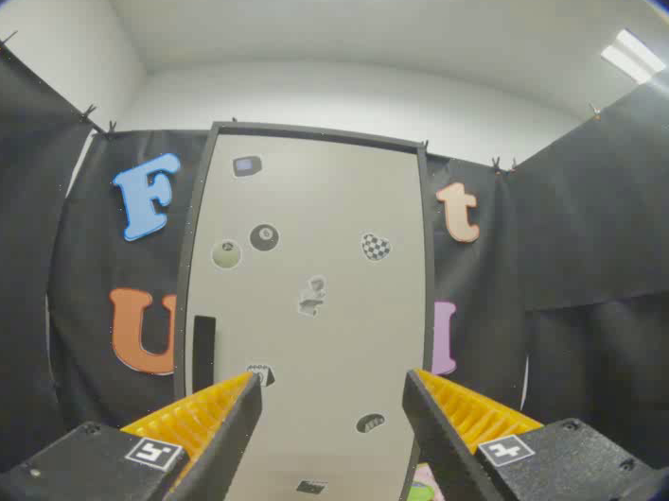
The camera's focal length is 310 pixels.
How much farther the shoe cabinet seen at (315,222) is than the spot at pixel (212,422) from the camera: 38.5 cm.
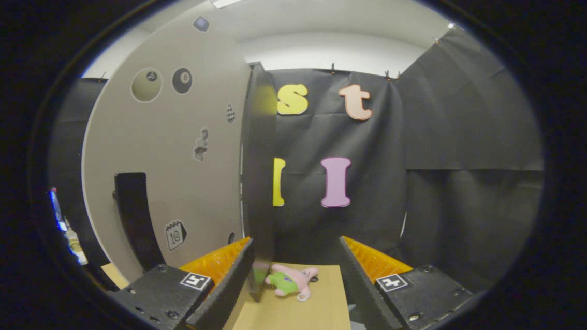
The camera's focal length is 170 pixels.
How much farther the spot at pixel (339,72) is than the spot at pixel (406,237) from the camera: 17.8 cm.
